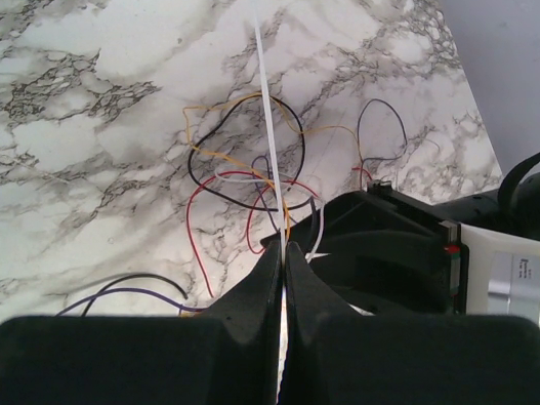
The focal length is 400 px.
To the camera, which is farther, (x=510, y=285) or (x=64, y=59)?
(x=64, y=59)

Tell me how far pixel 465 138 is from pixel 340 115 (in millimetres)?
295

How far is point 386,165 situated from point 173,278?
32.5cm

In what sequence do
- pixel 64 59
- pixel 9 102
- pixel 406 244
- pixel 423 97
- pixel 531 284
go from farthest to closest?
pixel 423 97 > pixel 64 59 > pixel 9 102 > pixel 406 244 > pixel 531 284

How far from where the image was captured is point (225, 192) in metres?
0.397

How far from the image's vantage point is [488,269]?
0.645 ft

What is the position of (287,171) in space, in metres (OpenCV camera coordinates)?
(0.019, -0.034, 0.442)

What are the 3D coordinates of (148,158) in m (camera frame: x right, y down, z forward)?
(-0.107, -0.039, 0.358)

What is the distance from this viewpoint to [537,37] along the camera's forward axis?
2.168 feet

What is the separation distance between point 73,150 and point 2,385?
32.8 centimetres

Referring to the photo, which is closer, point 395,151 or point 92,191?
point 92,191

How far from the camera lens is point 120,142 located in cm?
34.6

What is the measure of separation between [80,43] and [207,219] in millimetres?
184

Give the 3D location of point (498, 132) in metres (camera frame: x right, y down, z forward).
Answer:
(0.459, -0.140, 0.778)

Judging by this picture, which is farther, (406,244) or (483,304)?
(406,244)

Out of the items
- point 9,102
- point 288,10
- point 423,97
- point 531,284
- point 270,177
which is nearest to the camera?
point 531,284

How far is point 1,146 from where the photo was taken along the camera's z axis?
0.298 meters

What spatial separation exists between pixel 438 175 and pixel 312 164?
253 millimetres

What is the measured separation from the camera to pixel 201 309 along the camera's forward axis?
365 millimetres

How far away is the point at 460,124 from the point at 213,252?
1.649ft

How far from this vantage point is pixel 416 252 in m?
0.226

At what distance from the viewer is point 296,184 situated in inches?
17.61

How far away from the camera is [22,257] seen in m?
0.297
